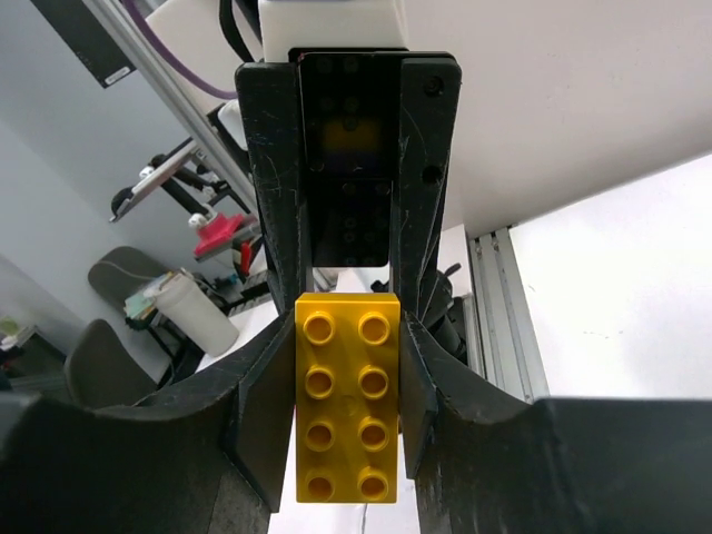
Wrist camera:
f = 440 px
From where the picture was taken, the spot at pixel (x=474, y=365) is about 21.2 inches away.
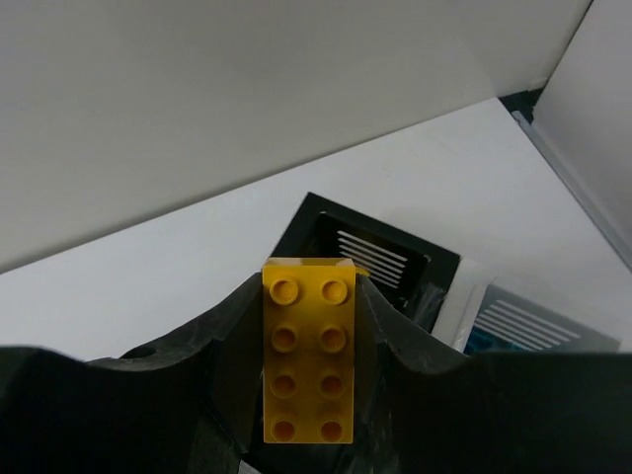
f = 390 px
From where the picture was taken, the spot at pixel (x=411, y=212) is about 15.5 inches away.
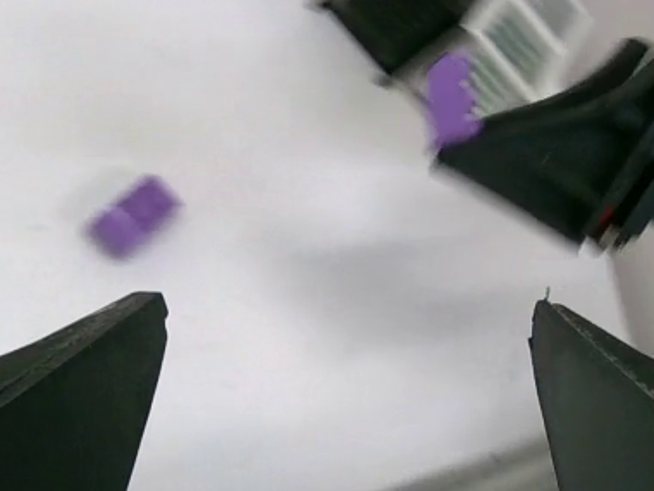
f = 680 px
From where the picture was taken, the spot at pixel (x=252, y=238) is about 22.2 inches away.
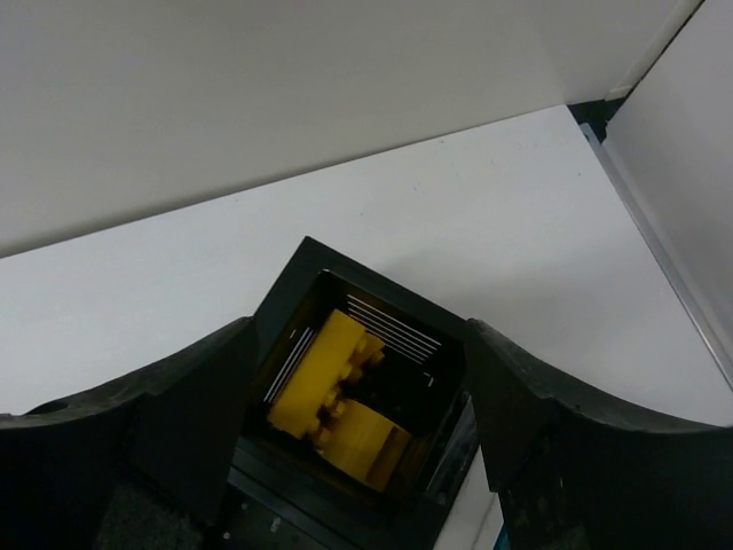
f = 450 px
From where the picture was taken, the spot at pixel (x=359, y=437) is about 7.9 inches away.
